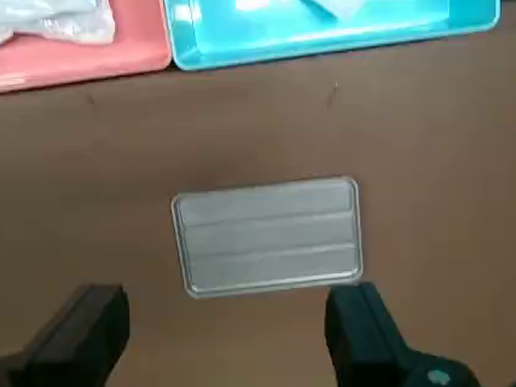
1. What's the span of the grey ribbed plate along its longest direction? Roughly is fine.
It comes to about 9 inches.
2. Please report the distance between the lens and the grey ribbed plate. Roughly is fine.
Close to 24 inches.
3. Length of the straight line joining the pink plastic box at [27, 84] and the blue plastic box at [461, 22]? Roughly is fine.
19 inches
